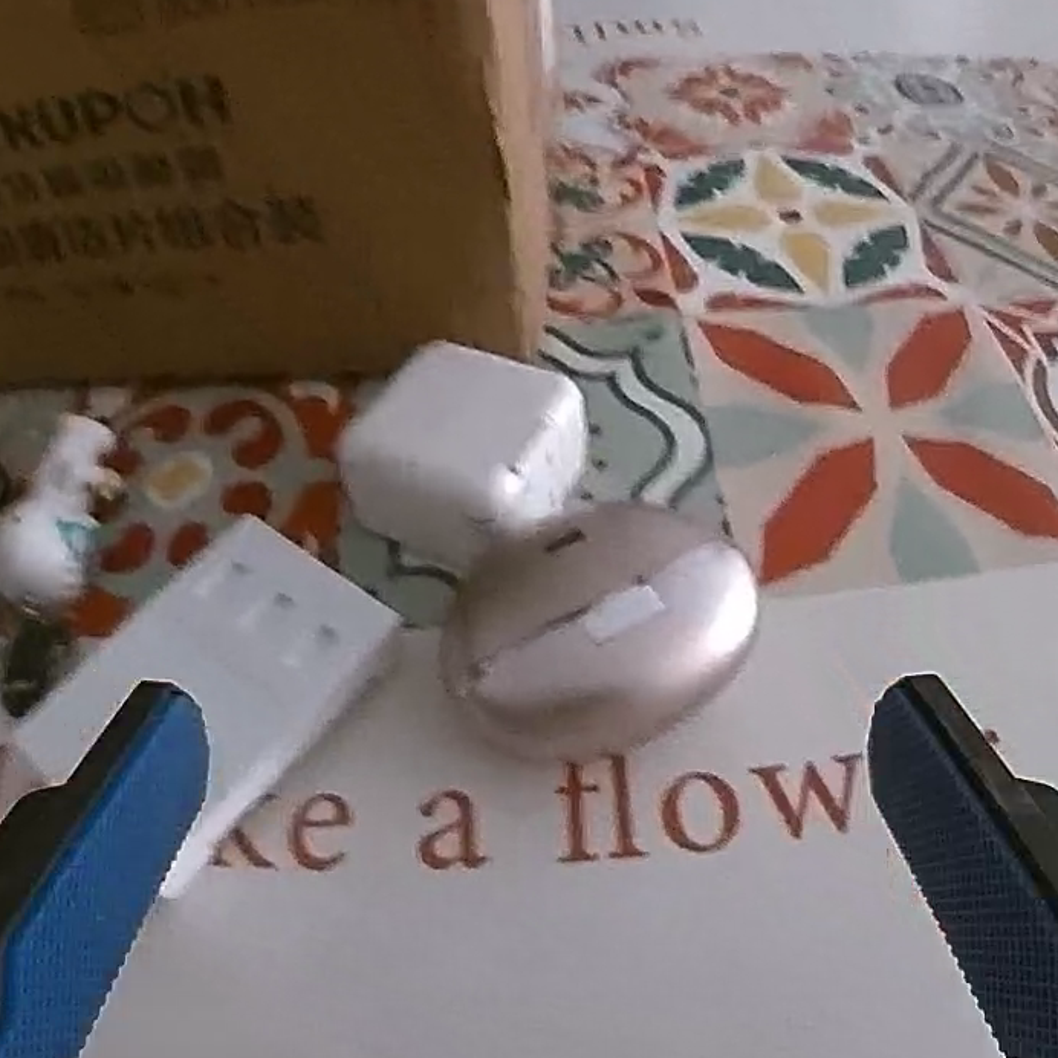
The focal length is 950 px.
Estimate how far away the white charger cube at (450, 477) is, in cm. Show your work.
True size ≈ 4.8 cm
Opposite edges: (407, 549), (519, 363)
Size in pixels = √((519 − 407)² + (549 − 363)²) = 217 px
Depth = focal length × true size / size in pixels = 950 × 4.8 / 217 = 21.0 cm
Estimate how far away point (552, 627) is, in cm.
16.3
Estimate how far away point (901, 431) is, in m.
0.23
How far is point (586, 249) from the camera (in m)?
0.29
